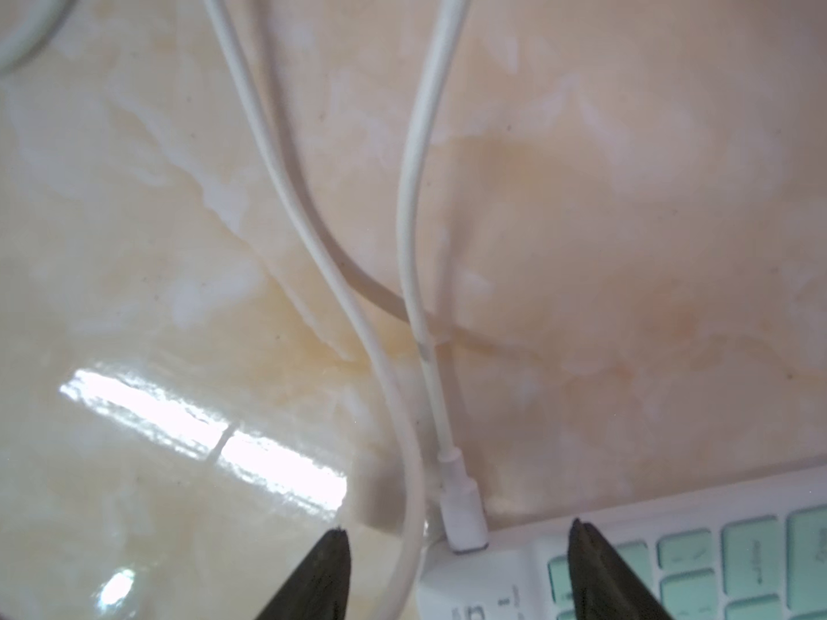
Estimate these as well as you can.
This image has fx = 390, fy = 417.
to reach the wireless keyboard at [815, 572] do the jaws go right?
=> Yes
